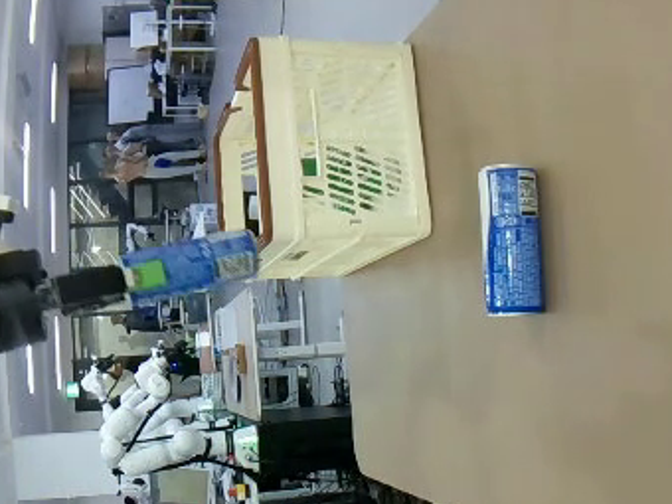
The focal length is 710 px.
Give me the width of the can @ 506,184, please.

about 51 mm

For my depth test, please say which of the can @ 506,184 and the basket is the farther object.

the basket

